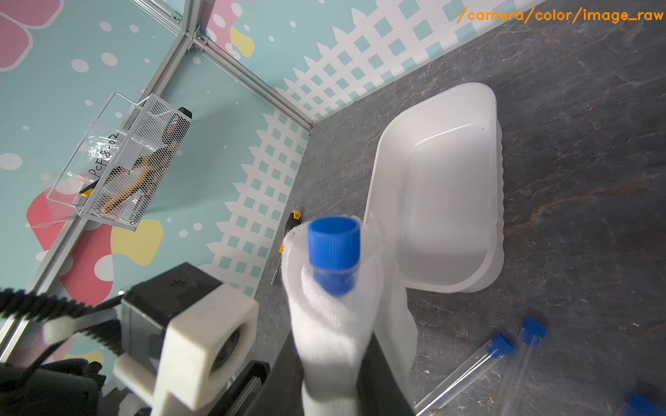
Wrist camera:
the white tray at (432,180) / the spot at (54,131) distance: 756 millimeters.
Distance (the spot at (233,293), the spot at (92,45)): 752 millimeters.
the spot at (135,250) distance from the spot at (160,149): 252 millimeters.
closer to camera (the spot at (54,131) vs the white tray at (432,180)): The white tray at (432,180).
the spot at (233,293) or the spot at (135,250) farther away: The spot at (135,250).
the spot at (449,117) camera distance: 342 millimeters.
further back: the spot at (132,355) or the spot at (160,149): The spot at (160,149).
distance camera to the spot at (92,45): 532 millimeters.
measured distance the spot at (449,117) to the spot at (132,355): 399 millimeters.
